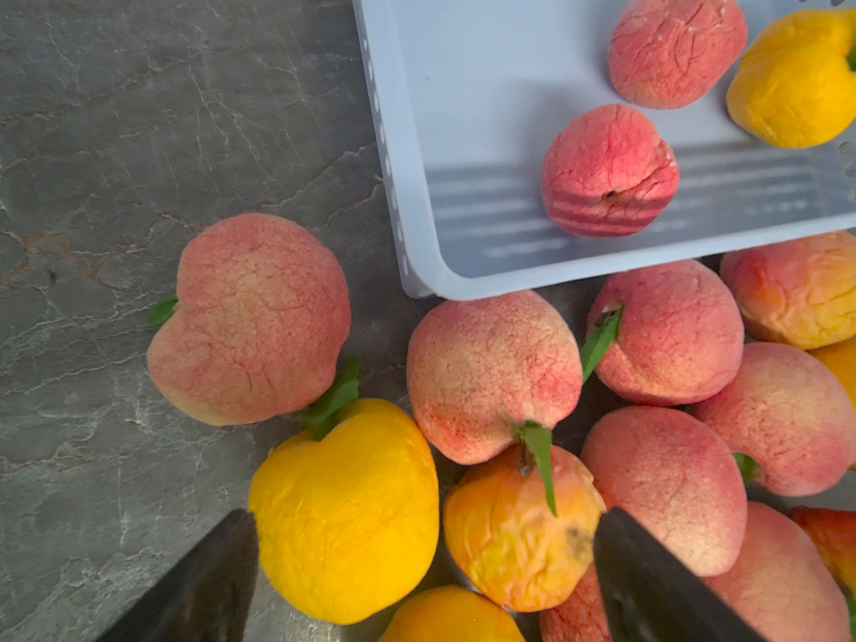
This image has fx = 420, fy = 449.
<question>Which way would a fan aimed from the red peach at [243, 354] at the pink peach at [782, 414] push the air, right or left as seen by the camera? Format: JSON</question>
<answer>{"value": "right"}</answer>
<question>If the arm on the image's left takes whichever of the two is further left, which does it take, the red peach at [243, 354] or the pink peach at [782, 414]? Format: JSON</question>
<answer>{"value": "the red peach"}</answer>
